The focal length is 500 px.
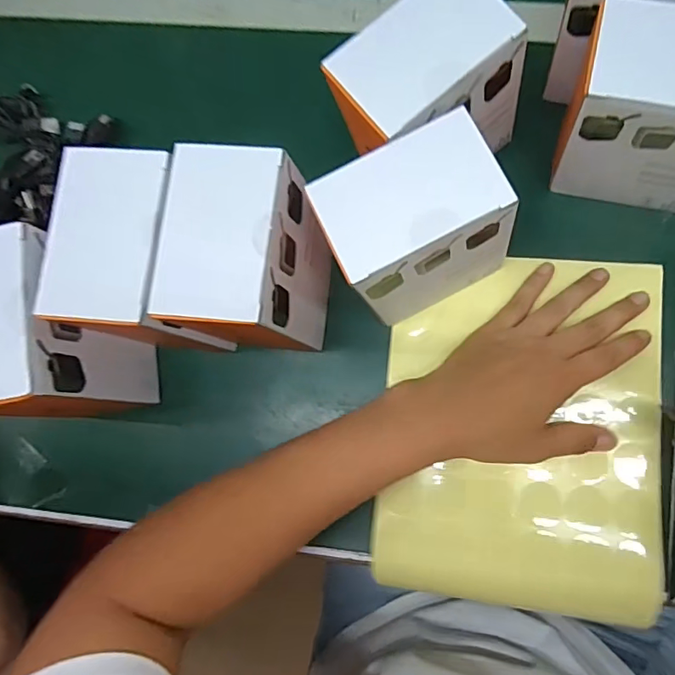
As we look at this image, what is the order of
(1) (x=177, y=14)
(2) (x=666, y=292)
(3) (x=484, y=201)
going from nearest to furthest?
(3) (x=484, y=201) < (2) (x=666, y=292) < (1) (x=177, y=14)

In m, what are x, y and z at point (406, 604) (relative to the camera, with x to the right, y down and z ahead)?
(0.067, 0.242, 0.443)

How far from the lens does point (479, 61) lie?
0.263 m

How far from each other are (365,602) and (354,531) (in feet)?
0.564

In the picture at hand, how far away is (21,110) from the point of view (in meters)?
0.460

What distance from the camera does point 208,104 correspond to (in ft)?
1.458

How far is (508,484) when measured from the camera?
0.327m

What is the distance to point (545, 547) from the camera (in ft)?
1.032

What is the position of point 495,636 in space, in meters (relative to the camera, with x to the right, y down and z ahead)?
(0.129, 0.241, 0.380)

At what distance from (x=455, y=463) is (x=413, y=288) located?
12.8 centimetres

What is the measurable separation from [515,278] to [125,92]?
352 mm

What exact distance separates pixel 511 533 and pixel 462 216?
8.49 inches

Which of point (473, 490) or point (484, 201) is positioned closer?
point (484, 201)

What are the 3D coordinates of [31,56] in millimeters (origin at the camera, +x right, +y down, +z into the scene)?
(-243, -231, 480)

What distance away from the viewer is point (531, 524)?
12.54 inches

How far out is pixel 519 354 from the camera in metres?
0.301

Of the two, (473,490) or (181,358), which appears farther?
(181,358)

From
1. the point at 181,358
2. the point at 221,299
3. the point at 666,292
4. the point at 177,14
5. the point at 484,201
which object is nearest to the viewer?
the point at 484,201

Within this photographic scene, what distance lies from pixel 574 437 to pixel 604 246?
0.488 ft

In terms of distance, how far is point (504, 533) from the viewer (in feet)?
1.066

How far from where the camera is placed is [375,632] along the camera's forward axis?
0.435 m

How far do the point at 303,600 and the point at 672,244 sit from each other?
20.94 inches

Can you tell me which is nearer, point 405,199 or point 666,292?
point 405,199
